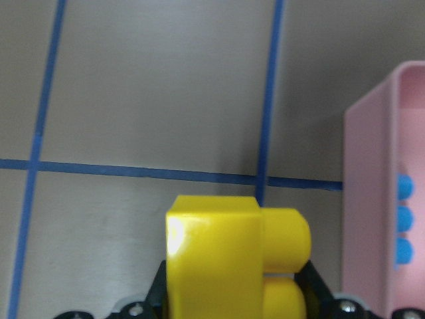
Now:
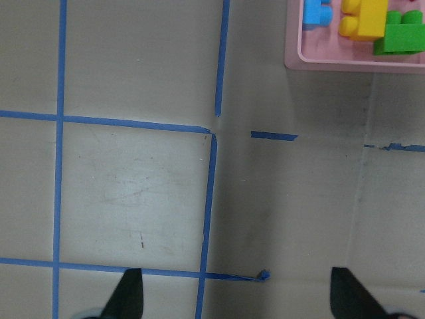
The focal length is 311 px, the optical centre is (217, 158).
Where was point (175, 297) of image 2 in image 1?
out of view
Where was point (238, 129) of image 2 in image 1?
out of view
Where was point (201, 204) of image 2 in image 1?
out of view
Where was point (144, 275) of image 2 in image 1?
out of view
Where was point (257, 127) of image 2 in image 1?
out of view
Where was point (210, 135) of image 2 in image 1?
out of view
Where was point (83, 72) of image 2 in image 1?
out of view
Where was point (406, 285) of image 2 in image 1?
out of view
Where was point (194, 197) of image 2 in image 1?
out of view
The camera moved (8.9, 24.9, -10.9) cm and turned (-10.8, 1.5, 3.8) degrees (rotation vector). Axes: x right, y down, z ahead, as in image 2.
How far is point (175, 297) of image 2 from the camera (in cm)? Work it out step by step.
Match in image 1: out of view, so can't triangulate
Depth by eye ~ 52.3 cm
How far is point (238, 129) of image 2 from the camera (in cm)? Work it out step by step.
Match in image 1: out of view, so can't triangulate
Depth by eye ~ 48.1 cm
